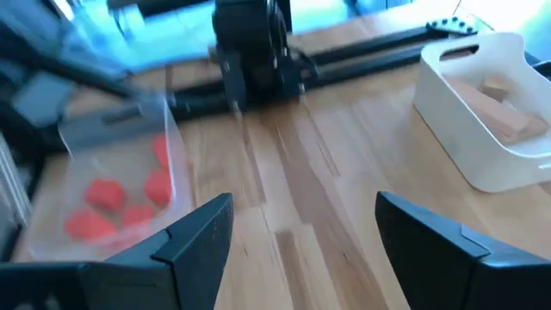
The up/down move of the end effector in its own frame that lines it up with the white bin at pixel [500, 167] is 56 mm down.
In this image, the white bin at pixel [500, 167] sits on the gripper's right.
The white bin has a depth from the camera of 284 mm.
